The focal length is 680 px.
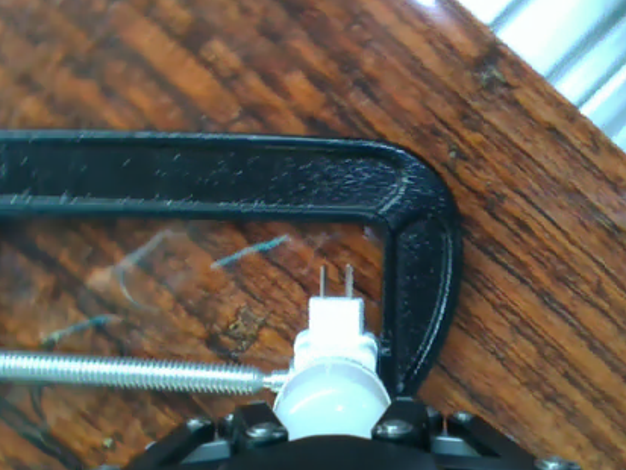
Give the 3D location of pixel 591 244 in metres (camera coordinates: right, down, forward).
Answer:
(0.146, 0.005, 0.354)

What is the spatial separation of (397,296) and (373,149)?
7.5cm

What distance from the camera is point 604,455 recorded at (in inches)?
14.19

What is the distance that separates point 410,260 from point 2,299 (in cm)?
21.5

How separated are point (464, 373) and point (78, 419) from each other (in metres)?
0.206

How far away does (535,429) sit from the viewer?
0.361 metres

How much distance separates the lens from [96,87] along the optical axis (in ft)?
1.193

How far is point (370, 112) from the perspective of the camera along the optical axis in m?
0.357

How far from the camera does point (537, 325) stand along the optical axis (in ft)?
1.175

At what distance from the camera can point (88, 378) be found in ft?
1.145

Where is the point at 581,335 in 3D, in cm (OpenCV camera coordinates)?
(14.1, 5.3, 35.7)

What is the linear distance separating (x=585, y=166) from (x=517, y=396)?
0.126 metres

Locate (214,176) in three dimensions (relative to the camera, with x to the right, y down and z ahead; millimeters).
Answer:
(-50, -30, 350)

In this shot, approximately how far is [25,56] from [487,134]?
24.5 centimetres

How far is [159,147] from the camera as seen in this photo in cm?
35.2

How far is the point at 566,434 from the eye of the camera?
1.183 feet

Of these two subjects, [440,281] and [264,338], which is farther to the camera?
[264,338]

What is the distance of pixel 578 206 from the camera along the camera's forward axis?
35.4cm

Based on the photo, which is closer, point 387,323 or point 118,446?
point 387,323

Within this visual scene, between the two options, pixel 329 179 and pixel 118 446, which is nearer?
pixel 329 179

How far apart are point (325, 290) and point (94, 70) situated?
0.167 m
